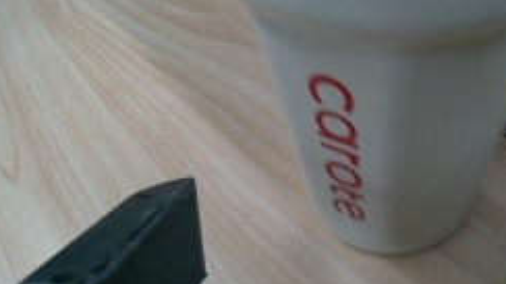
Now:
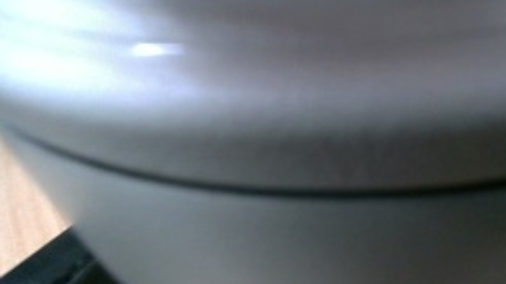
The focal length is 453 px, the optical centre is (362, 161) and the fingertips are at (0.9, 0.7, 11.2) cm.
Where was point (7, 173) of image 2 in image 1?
[25, 38]
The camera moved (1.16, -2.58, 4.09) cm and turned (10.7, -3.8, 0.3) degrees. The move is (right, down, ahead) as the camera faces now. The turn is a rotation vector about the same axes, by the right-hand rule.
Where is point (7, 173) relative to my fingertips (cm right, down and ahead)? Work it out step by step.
Same point in image 1: (25, 38)
Lens distortion: small
With the camera's turn undone = (25, 38) rotated by (-10.7, 3.8, -0.3) degrees = (78, 130)
Disparity in x = 78 - 7 = 71 px
Pixels from centre = 78 - 362 = -284 px
Depth = (focal length * move right - pixels from centre * move ahead) / disparity = (453 * 1.16 - (-284) * 4.09) / 71 = (525.48 - (-1161.56)) / 71 = 1687.04 / 71 = 23.8 cm
Right of the camera: about -18.9 cm
Down from the camera: about 0.6 cm
From the fingertips = (right, down, depth) - fingertips = (-18.9, 0.6, 23.8) - (0.9, 0.7, 11.2) = (-19.8, -0.1, 12.6) cm
If I closed now, would that point be between the fingertips? no
